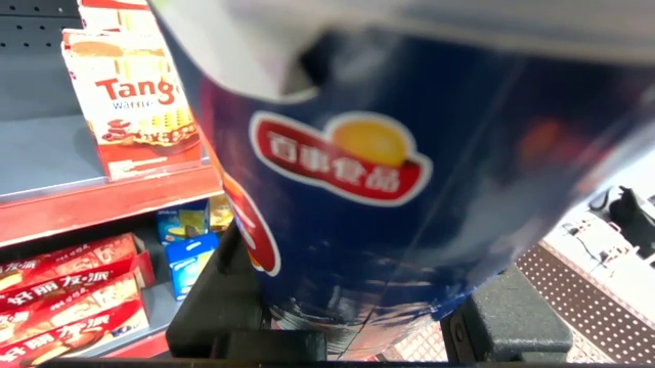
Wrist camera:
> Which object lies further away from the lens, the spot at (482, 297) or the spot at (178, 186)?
The farther one is the spot at (178, 186).
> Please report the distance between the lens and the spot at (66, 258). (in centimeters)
The camera is 56.8 centimetres from the spot at (66, 258).
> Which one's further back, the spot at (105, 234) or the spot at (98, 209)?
The more distant is the spot at (105, 234).
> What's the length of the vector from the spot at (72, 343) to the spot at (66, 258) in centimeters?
They're about 13.9 centimetres apart.
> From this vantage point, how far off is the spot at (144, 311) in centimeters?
The camera is 59.4 centimetres from the spot at (144, 311).
